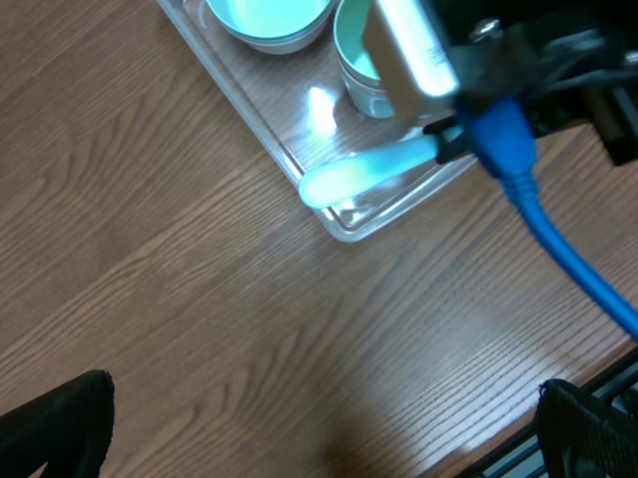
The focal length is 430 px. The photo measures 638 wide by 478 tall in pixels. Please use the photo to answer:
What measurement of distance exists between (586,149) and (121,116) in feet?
1.518

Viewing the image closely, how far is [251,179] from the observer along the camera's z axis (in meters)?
0.433

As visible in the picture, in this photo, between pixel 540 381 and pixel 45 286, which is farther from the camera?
pixel 45 286

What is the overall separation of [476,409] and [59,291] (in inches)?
17.14

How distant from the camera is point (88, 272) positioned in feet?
1.456

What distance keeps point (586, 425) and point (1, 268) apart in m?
0.532

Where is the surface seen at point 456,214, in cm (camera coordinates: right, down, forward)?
(13.4, -2.4, 41.7)

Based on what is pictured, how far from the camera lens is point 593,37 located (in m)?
0.137

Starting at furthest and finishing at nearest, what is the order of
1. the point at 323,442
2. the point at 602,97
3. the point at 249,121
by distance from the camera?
the point at 323,442 > the point at 249,121 > the point at 602,97

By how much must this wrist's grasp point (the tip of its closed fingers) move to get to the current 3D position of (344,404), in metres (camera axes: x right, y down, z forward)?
(0.025, 0.129, 0.327)

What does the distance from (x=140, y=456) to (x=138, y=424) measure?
0.032 metres

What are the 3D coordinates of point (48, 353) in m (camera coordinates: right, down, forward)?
(-0.278, 0.118, 0.446)

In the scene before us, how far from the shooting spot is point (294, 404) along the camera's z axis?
426mm

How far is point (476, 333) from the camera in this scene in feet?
1.358

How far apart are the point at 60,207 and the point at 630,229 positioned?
22.31 inches

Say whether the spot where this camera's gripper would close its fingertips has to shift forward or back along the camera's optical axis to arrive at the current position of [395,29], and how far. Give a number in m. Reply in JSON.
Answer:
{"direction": "forward", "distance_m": 0.027}

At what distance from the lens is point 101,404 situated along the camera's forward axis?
0.301ft

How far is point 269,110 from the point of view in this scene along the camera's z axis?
432 mm

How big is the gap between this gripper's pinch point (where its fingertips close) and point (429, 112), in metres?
0.086

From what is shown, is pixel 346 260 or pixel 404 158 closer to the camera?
pixel 404 158

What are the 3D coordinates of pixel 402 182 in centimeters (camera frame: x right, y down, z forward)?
(8.0, -5.4, 41.5)

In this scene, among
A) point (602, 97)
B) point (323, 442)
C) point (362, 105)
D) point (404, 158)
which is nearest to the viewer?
point (602, 97)

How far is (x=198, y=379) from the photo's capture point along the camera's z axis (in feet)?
1.423

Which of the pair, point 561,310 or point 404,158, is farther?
point 561,310

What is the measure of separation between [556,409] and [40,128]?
0.518 meters

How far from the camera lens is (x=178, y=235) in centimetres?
43.7

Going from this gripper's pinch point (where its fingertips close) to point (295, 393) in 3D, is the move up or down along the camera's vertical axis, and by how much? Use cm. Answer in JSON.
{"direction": "down", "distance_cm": 11.9}
